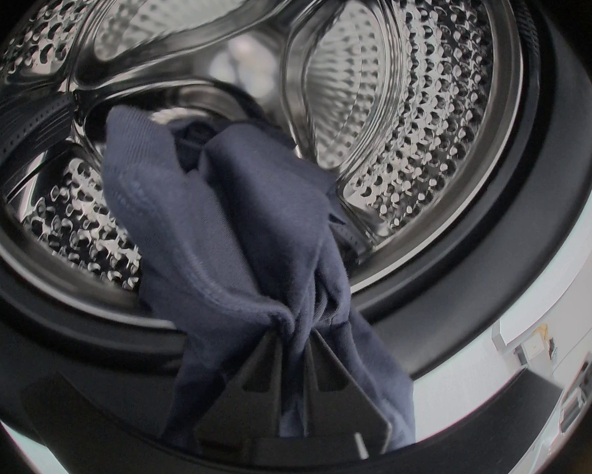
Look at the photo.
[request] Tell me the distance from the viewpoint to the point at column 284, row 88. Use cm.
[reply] around 16.8 cm
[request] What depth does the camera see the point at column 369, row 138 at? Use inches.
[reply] around 10.9 in
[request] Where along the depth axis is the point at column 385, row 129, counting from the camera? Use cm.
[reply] around 24.7 cm
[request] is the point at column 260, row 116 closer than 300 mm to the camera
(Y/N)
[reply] Y
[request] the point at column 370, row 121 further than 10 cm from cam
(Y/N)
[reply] Y
